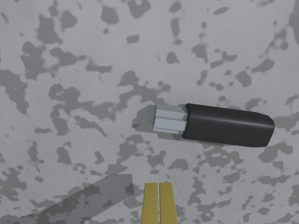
The plug at [214, 124] is at a depth of 10.5 centimeters.
Going straight from the point at [97, 113] to the plug at [214, 124] covers 5.8 centimeters.
Measured from the camera, the point at [97, 113] is 11.8 centimeters away.
The distance between the lens and the point at [273, 145] is 12.7 centimeters.
Looking through the camera, the point at [68, 163] is about 13.3 centimeters away.
In the comparison between the point at [61, 82] and the point at [85, 205], the closer to the camera is the point at [61, 82].
The range from the camera to the point at [162, 128] is 11.0 centimeters.
The distance from the camera to the point at [237, 142] is 11.0 centimeters.
